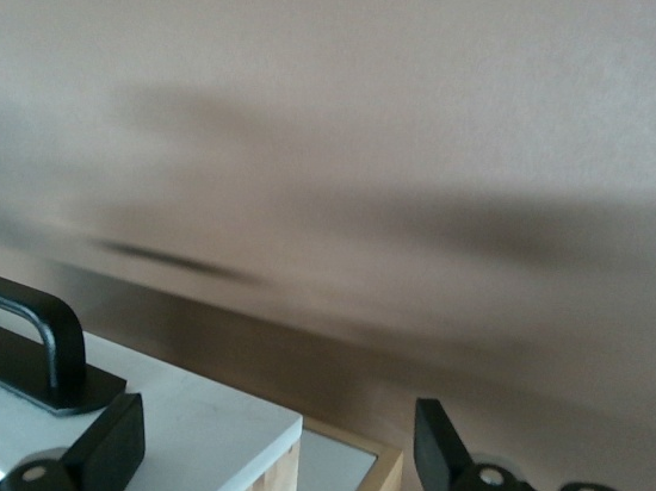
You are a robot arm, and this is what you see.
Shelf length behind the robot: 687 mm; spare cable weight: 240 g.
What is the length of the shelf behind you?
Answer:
The shelf behind me is 687 mm long.
what depth is the point at (352, 366) at
Answer:
292 mm
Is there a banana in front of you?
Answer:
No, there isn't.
I'd like to know which is nearer the camera: the panel at (169, 418) or the point at (379, 50).
Answer:
The panel at (169, 418)
Along the viewing direction, how far away is the point at (385, 134)?
Answer:
259 mm
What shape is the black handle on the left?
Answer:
A rounded arch.
Which is the more distant of the handle at (65, 340) and the point at (475, 8)?
Answer:
The point at (475, 8)
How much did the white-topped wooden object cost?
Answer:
Can't tell from the photo.
